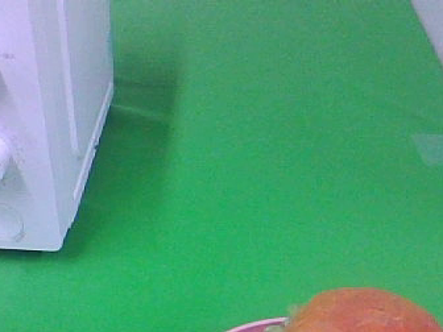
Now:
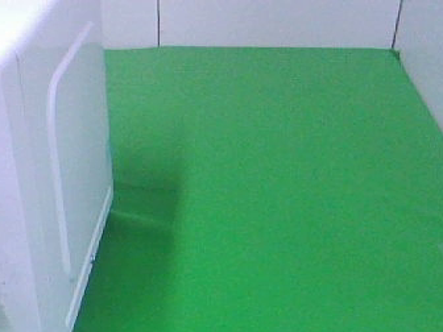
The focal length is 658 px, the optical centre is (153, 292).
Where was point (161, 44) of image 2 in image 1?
out of view
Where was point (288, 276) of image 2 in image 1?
[273, 161]
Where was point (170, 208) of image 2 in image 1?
[167, 102]
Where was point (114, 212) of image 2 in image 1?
[114, 106]
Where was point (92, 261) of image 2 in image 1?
[96, 146]
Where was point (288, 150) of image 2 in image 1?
[279, 50]
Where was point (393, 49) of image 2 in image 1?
out of view
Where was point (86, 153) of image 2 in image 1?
[90, 40]
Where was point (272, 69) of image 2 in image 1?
out of view
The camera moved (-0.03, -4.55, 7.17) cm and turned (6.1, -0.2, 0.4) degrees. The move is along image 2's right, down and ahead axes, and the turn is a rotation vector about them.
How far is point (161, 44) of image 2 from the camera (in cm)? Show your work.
Same point in image 1: out of view, so can't triangulate
Depth ~ 104.6 cm
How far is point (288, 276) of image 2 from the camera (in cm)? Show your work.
Same point in image 1: (273, 161)
Lens distortion: small
Without the rotation = (273, 161) rotated by (-6.1, 0.2, -0.4) degrees = (273, 232)
Shift in y = 232 - 276 = -44 px
Pixels from centre = 232 - 292 = -60 px
Depth = (focal length * move down - pixels from centre * move ahead) / shift = (658 * (-4.55) - (-60) * 7.17) / (-44) = (-2993.9 - (-430.2)) / (-44) = -2563.7 / (-44) = 58.3 cm
